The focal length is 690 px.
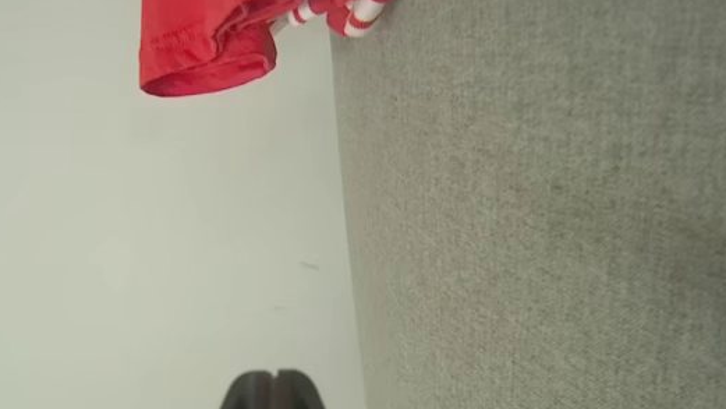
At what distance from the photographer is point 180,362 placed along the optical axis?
56.0 centimetres

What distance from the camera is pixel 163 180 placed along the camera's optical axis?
518mm

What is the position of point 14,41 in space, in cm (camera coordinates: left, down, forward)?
(23.7, -11.1, 46.7)

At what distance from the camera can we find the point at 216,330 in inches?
22.08

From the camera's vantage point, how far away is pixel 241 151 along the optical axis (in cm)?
52.6

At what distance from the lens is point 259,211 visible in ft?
1.779

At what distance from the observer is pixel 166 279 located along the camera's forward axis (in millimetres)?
539

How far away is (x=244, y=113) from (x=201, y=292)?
0.147m

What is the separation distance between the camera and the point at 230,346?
56.8cm

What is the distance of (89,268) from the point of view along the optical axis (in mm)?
521

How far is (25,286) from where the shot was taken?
1.679 feet

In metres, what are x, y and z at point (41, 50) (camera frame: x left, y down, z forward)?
(0.221, -0.106, 0.473)

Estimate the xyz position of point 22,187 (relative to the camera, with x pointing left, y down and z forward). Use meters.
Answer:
(0.251, -0.013, 0.493)
